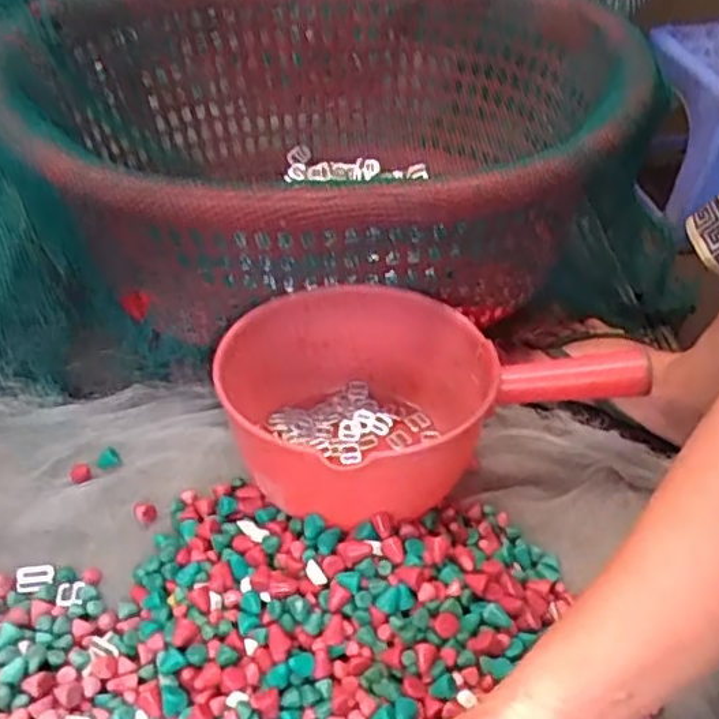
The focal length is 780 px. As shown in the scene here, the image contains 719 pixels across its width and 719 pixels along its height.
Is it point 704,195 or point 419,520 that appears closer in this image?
point 419,520

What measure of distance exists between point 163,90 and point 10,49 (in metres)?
0.16

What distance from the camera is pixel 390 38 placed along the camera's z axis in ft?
2.61

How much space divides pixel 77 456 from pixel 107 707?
0.634 feet

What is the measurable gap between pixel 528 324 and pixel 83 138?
1.472ft

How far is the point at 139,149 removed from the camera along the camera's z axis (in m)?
0.80

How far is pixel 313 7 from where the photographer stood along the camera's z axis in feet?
2.31

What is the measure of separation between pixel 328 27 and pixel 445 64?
133mm

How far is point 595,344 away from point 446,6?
0.36 meters

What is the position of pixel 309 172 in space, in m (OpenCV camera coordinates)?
(-0.054, -0.200, 0.844)

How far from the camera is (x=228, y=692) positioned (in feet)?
1.48

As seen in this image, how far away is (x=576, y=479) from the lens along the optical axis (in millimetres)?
569

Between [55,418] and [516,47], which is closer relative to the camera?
[55,418]

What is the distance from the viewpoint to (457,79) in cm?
80.4

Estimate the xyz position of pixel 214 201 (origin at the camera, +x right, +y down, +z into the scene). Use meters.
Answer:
(-0.094, -0.103, 0.518)

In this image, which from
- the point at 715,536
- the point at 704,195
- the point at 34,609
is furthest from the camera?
the point at 704,195

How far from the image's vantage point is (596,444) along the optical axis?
58.4cm

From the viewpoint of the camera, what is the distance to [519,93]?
761 mm

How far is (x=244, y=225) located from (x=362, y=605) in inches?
10.35

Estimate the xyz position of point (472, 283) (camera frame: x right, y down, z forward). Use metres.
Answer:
(0.090, -0.061, 0.616)

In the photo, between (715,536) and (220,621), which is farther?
(220,621)

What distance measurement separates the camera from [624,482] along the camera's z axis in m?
0.56

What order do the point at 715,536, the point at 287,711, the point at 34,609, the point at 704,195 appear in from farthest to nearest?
the point at 704,195
the point at 34,609
the point at 287,711
the point at 715,536
